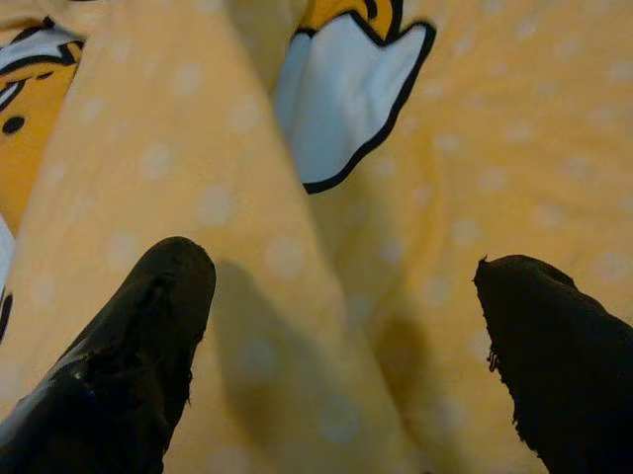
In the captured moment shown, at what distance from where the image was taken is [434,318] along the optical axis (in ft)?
0.524

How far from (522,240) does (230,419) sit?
12.8 cm

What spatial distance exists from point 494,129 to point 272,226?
12.6cm

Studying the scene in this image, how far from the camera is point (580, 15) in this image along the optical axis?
8.24 inches

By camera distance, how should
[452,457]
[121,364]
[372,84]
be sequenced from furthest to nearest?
[372,84] > [452,457] > [121,364]

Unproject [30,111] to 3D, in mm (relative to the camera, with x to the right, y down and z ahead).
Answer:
(-168, -73, 236)

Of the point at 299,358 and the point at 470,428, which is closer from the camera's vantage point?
the point at 299,358

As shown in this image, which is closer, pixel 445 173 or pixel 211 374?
pixel 211 374

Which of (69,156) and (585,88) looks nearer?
(69,156)

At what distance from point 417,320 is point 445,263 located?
2.7 cm

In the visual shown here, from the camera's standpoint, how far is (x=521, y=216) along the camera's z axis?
0.167 meters

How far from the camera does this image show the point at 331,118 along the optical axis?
216 mm

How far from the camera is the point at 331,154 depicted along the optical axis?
8.11 inches

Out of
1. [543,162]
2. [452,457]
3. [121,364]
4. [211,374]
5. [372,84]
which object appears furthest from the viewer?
[372,84]

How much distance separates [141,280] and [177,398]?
0.023 metres

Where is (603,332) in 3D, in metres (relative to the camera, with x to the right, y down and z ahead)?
(0.048, 0.016, 0.068)

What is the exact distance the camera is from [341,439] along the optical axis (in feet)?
0.379

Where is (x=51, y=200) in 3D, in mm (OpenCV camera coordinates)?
(-96, -13, 147)

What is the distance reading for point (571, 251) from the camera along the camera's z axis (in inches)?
6.18

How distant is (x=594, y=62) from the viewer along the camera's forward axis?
194 millimetres

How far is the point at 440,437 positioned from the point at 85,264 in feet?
0.445

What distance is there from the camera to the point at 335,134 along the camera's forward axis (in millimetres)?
211

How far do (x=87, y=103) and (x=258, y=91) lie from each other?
0.258 feet
